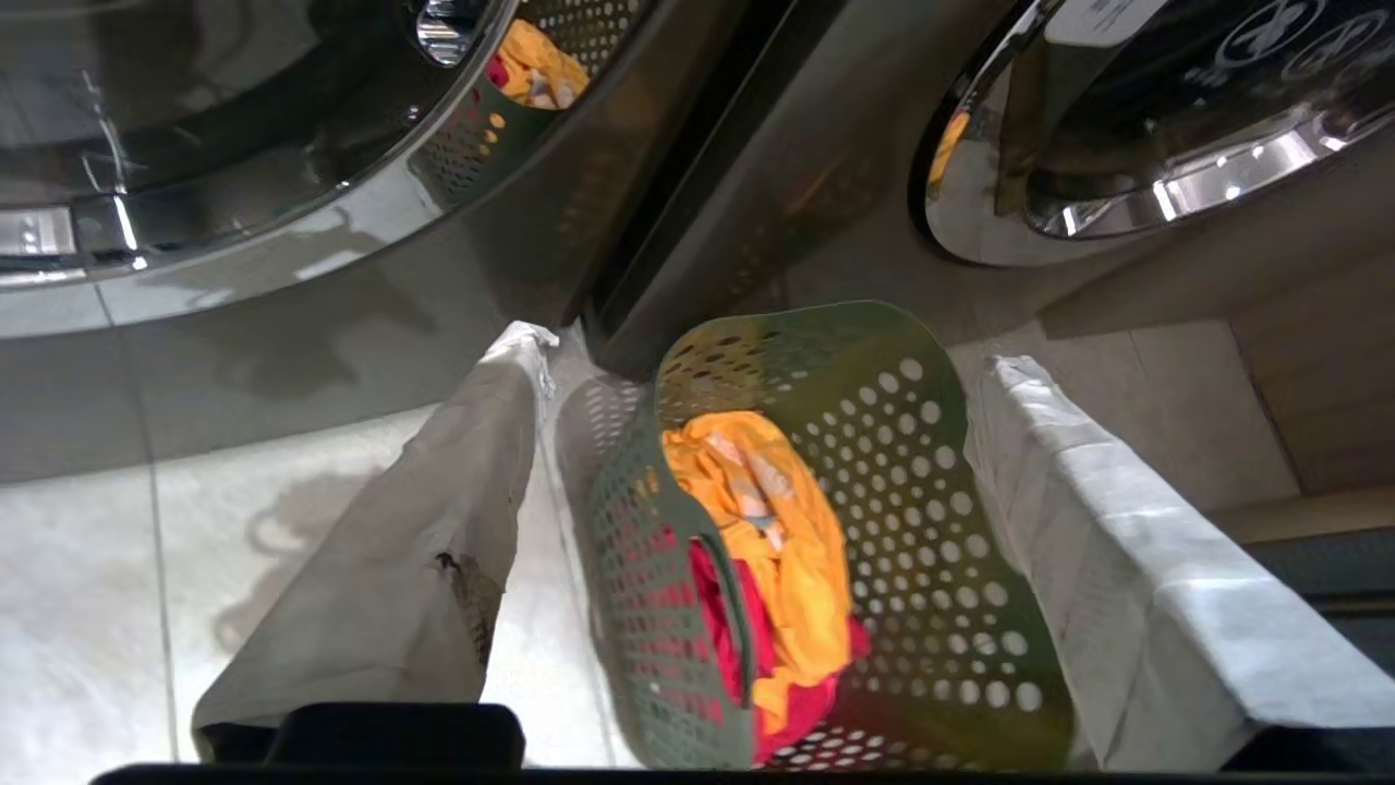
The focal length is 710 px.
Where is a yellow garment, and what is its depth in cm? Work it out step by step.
Position in the image: (530, 56)
Edge pixels: (511, 100), (556, 46)
Span in the image = sqrt((556 - 511)**2 + (100 - 46)**2) = 70 px
True span ~ 3.1 cm
Distance = focal length * true span / span in the image = 710 * 3.1 / 70 = 31.4 cm
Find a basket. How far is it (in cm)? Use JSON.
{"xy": [956, 699], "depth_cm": 57.4}
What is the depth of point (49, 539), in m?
0.56
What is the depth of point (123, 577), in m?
0.57
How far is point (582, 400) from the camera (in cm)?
73.9
